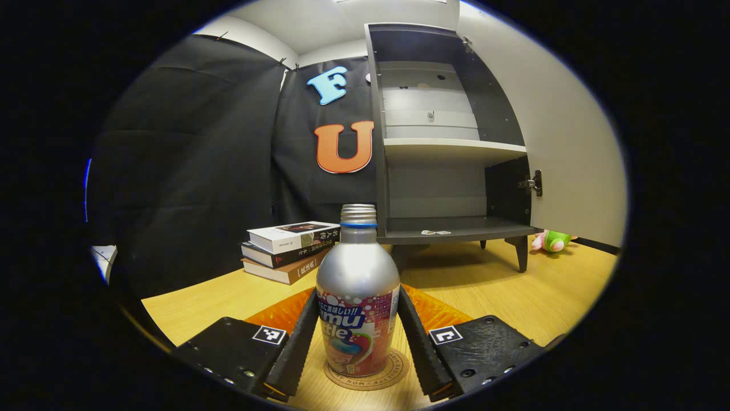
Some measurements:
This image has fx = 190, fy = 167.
1. How far from the camera would you say the spot at column 243, row 295 is in centimeters? Number only.
27.9
2. How far are the spot at column 337, row 308 and the spot at column 260, row 242 from each other in centimeters? Number only.
39.6
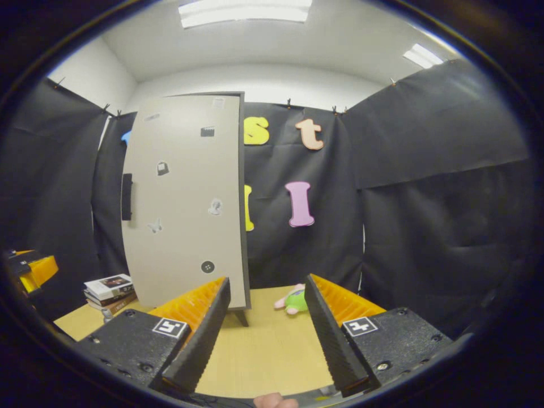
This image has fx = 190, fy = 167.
3. How far from the camera would you say the spot at column 238, row 276 is in centimeters? Number only.
52.3
4. How far are the spot at column 272, row 134 and the spot at column 346, row 183 from each other in centimeters? Number only.
65.1
